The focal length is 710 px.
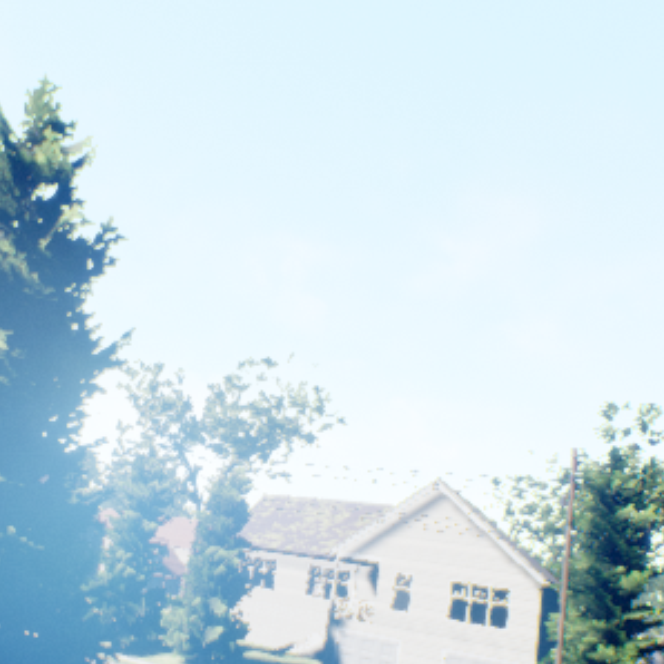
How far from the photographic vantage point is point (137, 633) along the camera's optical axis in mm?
36163

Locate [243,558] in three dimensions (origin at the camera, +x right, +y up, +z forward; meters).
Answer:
(-6.19, -16.05, 48.27)

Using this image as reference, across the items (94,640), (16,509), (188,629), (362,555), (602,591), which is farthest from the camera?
(362,555)

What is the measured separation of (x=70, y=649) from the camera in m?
14.2

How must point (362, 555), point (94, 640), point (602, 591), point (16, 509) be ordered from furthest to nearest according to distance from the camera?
point (362, 555) > point (602, 591) > point (16, 509) > point (94, 640)

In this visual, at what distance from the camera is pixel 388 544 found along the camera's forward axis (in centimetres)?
3771

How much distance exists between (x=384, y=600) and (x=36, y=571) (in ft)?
84.4

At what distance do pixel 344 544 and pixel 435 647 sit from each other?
269 inches

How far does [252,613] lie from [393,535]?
41.6 ft

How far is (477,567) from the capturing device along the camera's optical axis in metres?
35.7

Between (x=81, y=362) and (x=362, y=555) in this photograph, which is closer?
(x=81, y=362)

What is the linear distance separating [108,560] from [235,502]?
8070 mm

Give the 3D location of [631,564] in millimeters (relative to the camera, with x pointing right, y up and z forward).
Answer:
(11123, -9130, 28935)

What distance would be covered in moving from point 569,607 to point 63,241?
24230mm

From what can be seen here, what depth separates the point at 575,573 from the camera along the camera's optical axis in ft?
94.2

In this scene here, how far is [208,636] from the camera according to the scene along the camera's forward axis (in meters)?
33.1

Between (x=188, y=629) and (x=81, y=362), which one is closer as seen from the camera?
(x=81, y=362)

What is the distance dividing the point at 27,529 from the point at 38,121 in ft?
30.8

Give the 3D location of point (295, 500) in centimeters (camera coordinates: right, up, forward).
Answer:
(-279, -1247, 5132)

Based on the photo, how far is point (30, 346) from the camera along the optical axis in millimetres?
15353

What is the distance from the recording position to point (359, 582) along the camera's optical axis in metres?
42.5

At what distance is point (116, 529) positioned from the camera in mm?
38220

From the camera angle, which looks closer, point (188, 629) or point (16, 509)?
point (16, 509)
